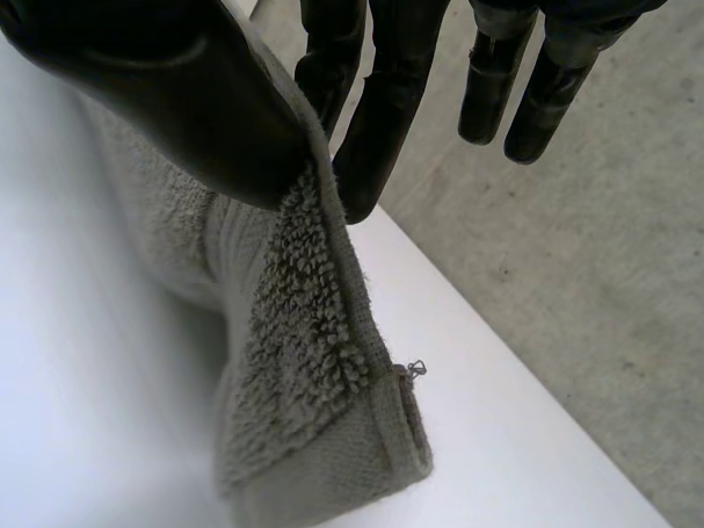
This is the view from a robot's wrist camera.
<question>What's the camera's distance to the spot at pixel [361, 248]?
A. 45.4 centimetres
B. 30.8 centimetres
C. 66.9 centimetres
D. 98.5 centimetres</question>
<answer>C</answer>
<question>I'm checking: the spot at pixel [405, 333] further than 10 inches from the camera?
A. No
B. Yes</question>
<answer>B</answer>
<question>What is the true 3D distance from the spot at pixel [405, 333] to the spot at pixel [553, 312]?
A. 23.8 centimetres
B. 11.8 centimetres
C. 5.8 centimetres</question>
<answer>A</answer>
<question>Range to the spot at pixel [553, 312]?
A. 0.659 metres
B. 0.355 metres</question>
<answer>A</answer>
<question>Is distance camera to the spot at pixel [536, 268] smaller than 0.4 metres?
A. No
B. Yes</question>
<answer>A</answer>
